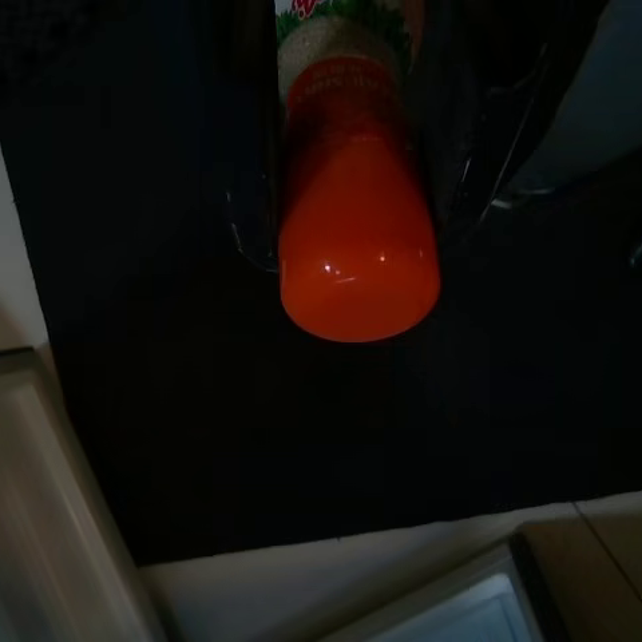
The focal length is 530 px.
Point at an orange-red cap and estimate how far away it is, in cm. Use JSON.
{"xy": [356, 248], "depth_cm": 7.1}
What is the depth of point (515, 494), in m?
0.622
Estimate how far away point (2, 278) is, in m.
0.754
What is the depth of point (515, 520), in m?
0.623
